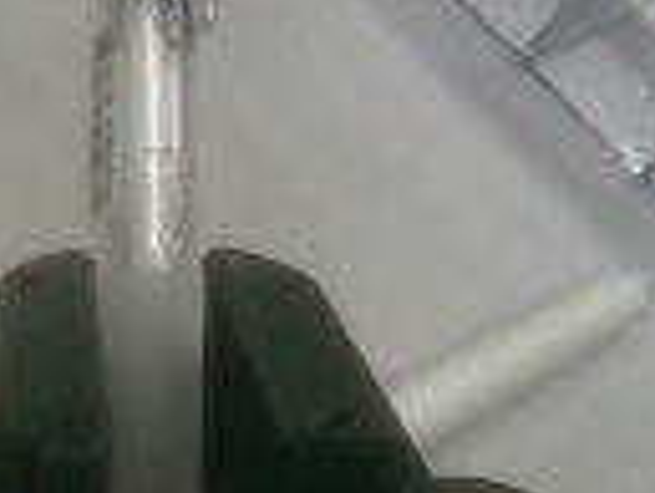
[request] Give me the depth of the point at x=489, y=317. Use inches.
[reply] 9.7 in
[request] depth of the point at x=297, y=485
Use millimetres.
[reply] 71 mm
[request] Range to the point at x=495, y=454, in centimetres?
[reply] 22.4 cm
